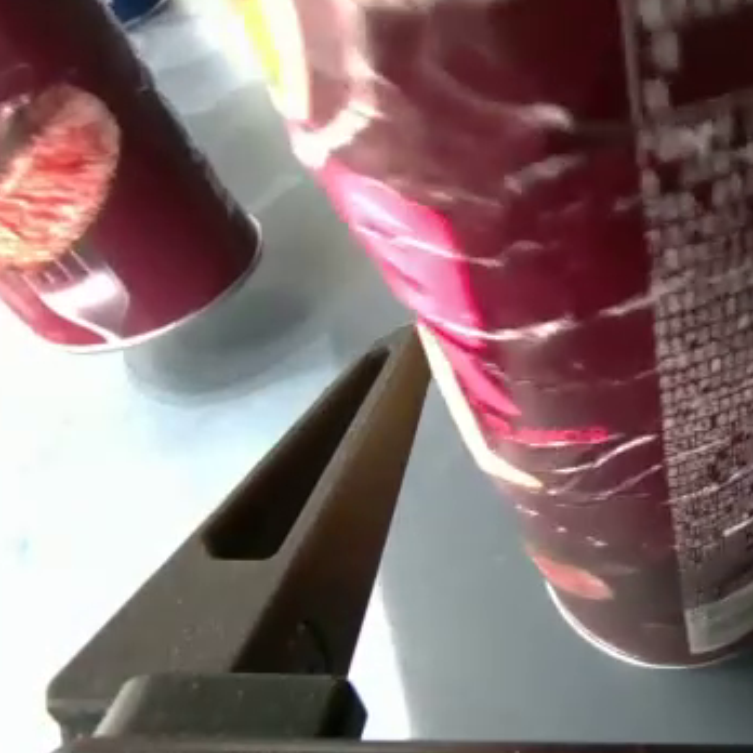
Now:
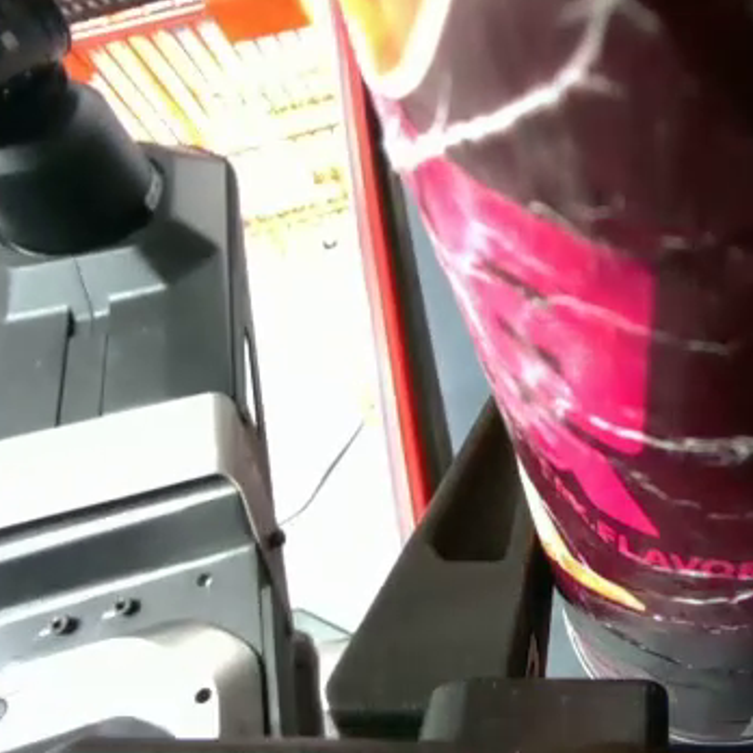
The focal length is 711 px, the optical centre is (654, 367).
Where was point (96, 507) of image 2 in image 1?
out of view
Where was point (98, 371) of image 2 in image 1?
out of view
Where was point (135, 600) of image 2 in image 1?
out of view
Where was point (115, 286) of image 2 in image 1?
out of view
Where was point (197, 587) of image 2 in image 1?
out of view
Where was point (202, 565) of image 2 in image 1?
out of view
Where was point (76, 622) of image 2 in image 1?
out of view
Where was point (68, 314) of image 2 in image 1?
out of view
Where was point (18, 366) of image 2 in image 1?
out of view
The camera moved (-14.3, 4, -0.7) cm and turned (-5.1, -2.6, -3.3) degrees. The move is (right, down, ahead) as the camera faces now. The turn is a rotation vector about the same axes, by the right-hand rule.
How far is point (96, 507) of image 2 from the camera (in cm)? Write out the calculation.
Match in image 1: out of view, so can't triangulate
Estimated depth ≈ 32.8 cm
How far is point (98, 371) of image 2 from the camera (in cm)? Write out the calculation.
Match in image 1: out of view, so can't triangulate
Estimated depth ≈ 36.8 cm
